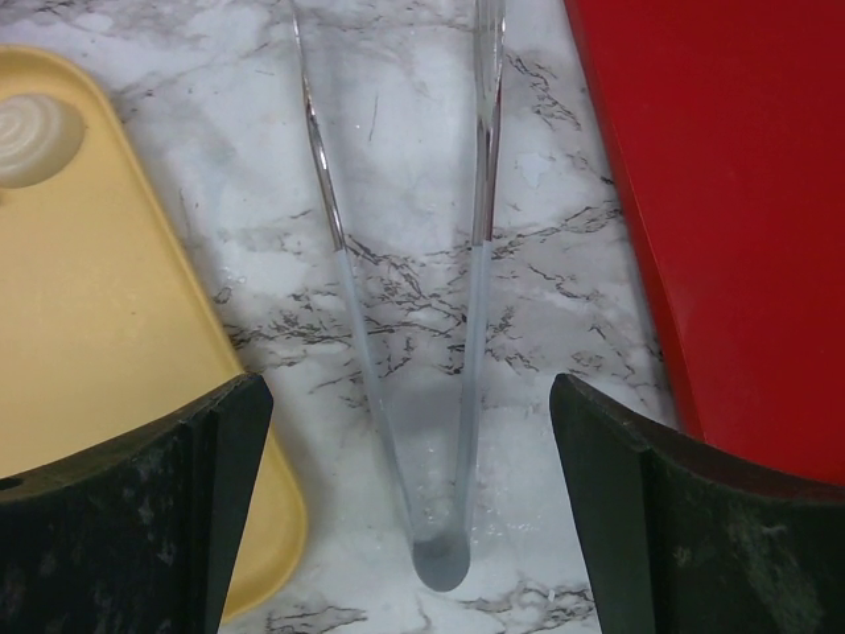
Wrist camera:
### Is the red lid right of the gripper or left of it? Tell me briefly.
Looks like right.

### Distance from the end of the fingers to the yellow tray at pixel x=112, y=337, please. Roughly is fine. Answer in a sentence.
It measures 5 inches.

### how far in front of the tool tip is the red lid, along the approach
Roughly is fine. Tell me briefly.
5 inches more.

